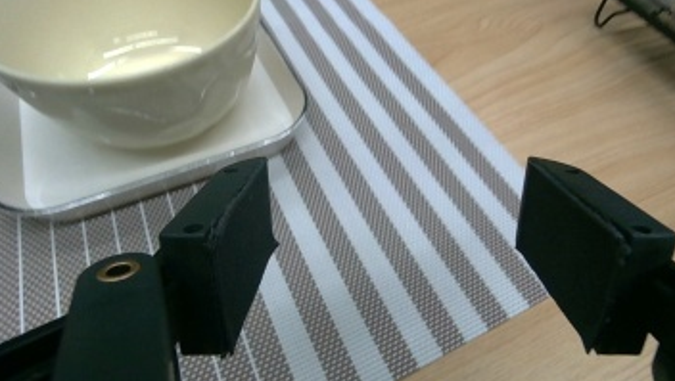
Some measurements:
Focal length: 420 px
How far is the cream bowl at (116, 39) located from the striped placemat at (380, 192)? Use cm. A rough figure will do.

~17 cm.

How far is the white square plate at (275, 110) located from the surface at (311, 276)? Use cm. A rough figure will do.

~10 cm.

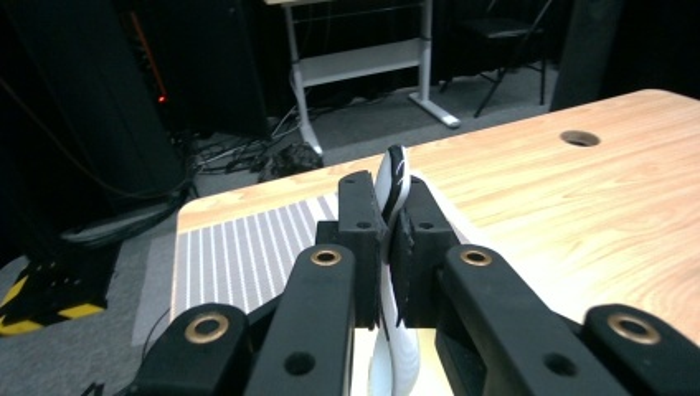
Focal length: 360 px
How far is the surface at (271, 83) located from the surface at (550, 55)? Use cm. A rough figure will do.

~178 cm.

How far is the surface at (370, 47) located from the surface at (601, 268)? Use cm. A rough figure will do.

~184 cm.

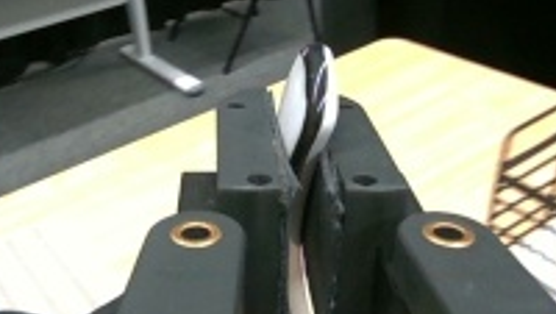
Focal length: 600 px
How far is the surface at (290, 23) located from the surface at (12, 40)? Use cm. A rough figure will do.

~110 cm.

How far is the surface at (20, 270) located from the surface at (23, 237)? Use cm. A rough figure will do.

~4 cm.

